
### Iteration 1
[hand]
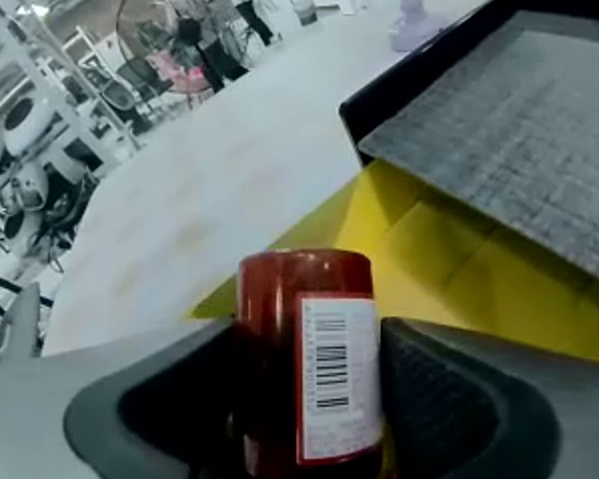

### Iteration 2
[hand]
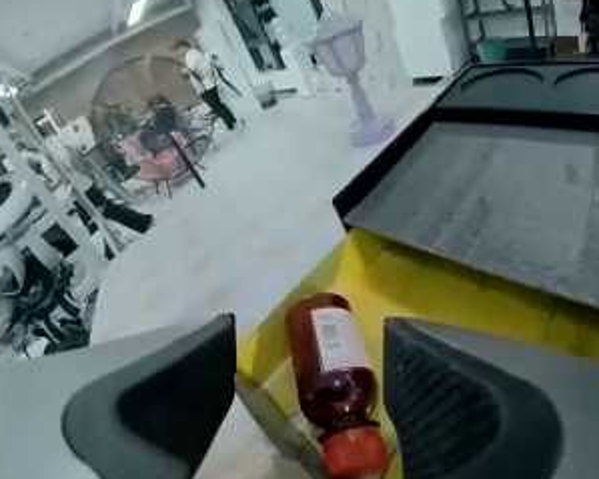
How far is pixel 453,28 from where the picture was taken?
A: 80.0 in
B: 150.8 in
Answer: A
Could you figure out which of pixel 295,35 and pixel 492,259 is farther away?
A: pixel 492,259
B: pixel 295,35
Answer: B
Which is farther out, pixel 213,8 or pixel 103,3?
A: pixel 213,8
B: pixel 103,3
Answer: A
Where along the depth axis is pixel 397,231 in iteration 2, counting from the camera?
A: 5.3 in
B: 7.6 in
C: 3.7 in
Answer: B
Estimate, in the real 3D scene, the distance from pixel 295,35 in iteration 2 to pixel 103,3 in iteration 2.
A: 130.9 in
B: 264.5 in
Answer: A
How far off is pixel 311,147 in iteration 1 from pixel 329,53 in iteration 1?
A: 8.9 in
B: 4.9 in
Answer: A
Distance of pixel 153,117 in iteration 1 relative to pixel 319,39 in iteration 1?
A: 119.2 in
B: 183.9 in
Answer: B
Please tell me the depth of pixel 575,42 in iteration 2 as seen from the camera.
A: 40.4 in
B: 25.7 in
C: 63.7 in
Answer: C
